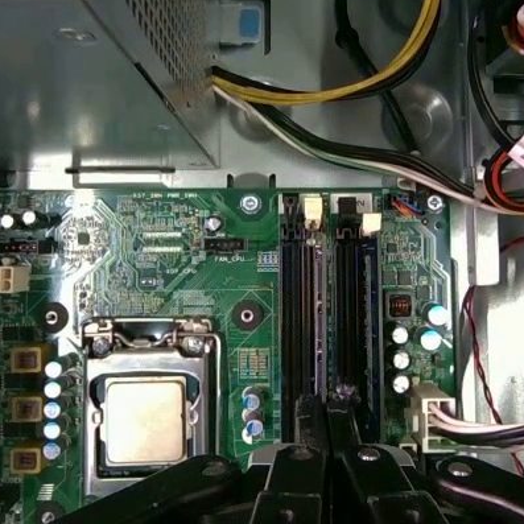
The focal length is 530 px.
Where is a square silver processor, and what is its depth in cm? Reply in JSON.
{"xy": [143, 432], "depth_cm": 19.5}
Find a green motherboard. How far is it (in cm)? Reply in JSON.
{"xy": [34, 313], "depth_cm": 20.3}
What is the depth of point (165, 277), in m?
0.205
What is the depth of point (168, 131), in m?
0.147
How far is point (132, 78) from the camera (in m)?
0.101
